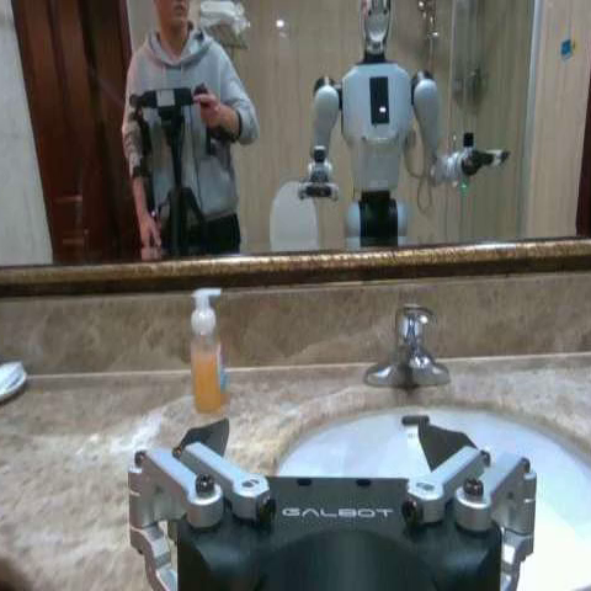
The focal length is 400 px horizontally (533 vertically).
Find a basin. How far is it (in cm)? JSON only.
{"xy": [587, 523], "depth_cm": 39.3}
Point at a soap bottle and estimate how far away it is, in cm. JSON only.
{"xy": [207, 368], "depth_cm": 59.7}
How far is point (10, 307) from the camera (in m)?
0.697
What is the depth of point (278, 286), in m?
0.690
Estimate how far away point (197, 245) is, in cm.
148.8
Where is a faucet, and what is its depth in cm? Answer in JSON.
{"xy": [413, 368], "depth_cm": 61.9}
